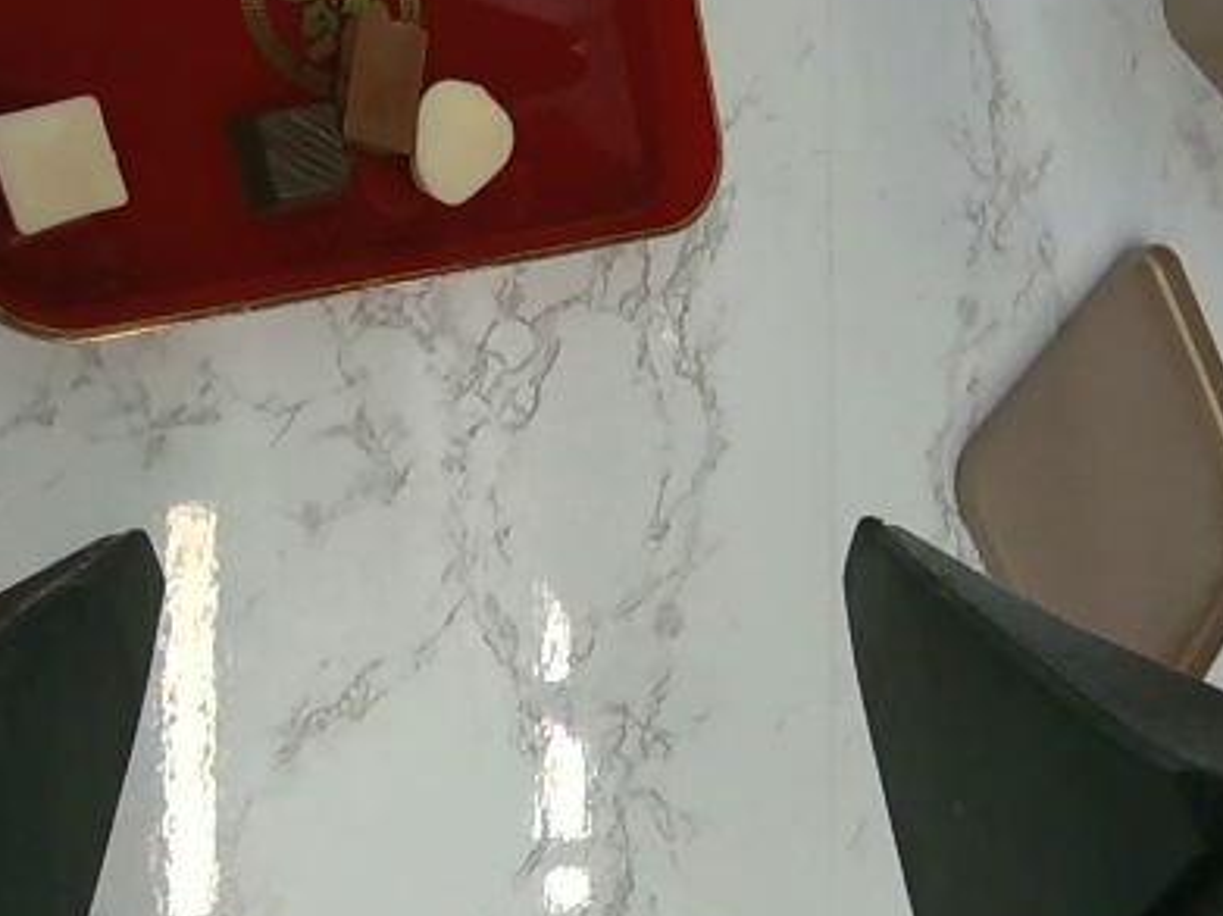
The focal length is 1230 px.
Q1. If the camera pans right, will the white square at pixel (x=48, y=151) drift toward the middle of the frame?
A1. no

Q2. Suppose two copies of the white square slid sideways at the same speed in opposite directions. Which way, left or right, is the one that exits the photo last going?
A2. right

